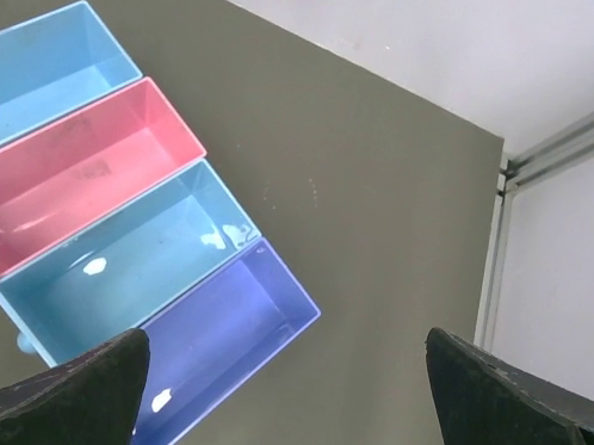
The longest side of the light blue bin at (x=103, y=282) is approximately 17 centimetres.
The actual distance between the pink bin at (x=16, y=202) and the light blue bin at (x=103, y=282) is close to 9 centimetres.
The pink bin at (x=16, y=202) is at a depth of 36 centimetres.
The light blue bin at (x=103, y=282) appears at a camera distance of 37 centimetres.
